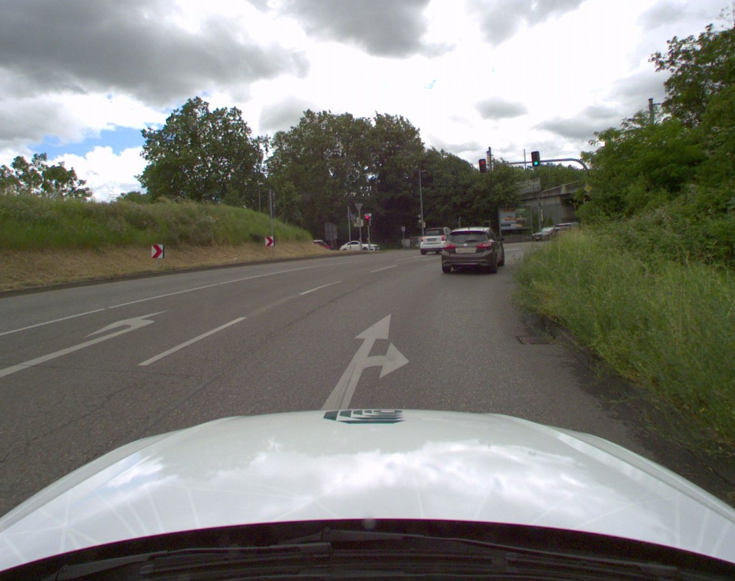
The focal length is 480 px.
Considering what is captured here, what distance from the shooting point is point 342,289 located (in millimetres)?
12215

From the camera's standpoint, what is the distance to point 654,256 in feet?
27.8

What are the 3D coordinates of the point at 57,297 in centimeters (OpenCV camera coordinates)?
(-727, 15, 1119)

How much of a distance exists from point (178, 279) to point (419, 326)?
10.4 meters

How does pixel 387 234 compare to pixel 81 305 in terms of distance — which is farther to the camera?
pixel 387 234

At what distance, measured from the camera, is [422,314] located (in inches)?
348

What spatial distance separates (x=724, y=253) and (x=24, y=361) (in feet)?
35.6

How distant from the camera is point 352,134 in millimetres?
62358

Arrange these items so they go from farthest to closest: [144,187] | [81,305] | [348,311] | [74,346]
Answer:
1. [144,187]
2. [81,305]
3. [348,311]
4. [74,346]

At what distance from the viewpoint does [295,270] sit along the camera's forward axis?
18.4m

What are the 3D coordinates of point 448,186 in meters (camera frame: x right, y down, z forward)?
(10.21, -13.08, 60.21)

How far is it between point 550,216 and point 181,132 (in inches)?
1773

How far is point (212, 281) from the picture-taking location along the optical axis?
14.4m

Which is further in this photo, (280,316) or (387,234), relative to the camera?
(387,234)

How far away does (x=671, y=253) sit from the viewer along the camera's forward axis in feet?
29.5

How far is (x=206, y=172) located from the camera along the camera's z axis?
156 feet

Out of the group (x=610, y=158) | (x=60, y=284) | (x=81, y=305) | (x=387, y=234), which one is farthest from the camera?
(x=387, y=234)

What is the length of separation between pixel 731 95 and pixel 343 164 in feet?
167

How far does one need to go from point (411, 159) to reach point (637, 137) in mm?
46662

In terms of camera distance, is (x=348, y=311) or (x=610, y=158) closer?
(x=348, y=311)

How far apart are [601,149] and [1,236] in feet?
92.6

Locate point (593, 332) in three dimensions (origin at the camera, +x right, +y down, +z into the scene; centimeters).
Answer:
(234, 41, 514)

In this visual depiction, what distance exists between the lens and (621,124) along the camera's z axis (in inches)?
991
